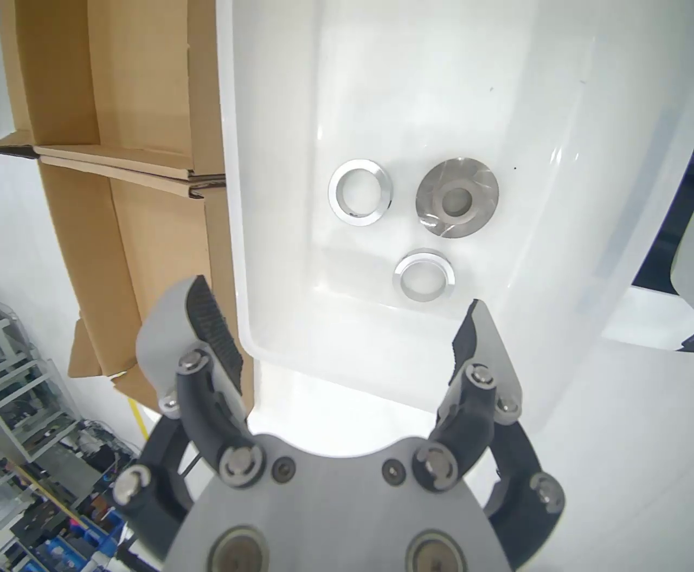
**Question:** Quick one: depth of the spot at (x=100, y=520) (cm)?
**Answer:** about 267.3 centimeters

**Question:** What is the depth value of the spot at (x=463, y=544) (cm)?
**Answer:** about 4.6 centimeters

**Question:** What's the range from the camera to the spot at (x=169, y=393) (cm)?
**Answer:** about 8.0 centimeters

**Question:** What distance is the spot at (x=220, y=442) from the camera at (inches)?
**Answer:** about 2.5 inches

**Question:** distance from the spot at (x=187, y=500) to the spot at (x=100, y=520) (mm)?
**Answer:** about 4632 millimeters

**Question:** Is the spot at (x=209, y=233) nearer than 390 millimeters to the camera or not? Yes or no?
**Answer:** yes

